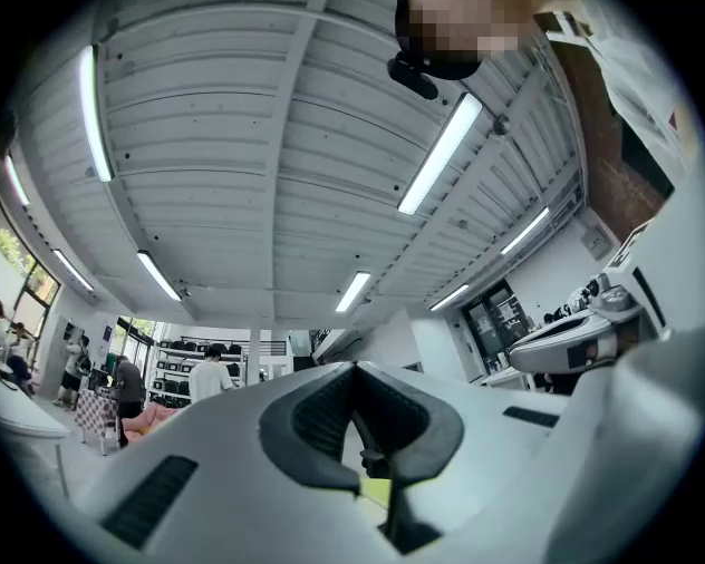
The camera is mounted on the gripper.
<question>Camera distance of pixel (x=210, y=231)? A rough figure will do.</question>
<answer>1.6 m</answer>
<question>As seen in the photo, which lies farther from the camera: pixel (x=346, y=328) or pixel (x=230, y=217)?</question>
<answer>pixel (x=346, y=328)</answer>
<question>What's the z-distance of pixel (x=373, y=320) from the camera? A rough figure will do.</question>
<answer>4.8 m</answer>
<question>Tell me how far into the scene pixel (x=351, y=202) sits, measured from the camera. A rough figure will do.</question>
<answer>1.8 m</answer>
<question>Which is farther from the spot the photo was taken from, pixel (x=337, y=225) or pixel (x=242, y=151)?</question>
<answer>pixel (x=337, y=225)</answer>
